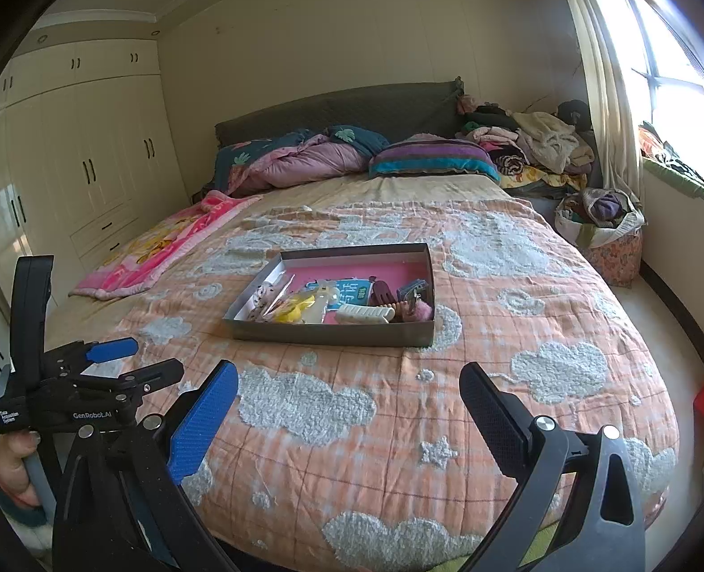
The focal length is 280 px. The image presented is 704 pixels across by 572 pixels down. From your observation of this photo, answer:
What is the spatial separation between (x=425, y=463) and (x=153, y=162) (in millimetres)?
3153

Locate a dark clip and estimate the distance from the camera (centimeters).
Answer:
(383, 292), 40.5 centimeters

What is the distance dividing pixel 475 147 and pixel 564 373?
126.2 cm

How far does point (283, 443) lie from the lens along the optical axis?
246mm

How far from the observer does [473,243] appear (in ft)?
1.813

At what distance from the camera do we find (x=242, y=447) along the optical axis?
0.243 metres

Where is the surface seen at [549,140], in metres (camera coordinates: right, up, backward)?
(1.195, 0.881, -1.163)

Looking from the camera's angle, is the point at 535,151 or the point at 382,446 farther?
the point at 535,151

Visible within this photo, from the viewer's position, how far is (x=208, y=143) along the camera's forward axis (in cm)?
226.2

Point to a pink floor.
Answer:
(395, 268)

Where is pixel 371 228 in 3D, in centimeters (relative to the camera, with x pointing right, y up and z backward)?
(5.0, 15.1, -70.7)

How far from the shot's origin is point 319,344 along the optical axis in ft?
1.182

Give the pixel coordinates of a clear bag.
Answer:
[297, 308]

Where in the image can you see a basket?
[606, 236]

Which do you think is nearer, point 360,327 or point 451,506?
point 451,506

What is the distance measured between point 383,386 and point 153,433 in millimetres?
263

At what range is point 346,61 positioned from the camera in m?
1.744

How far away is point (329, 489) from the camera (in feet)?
0.663

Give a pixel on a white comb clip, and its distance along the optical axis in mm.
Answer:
(365, 313), 344 mm

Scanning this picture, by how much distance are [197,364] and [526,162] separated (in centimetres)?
182.9

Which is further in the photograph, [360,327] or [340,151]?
[340,151]

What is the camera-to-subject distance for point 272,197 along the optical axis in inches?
51.31
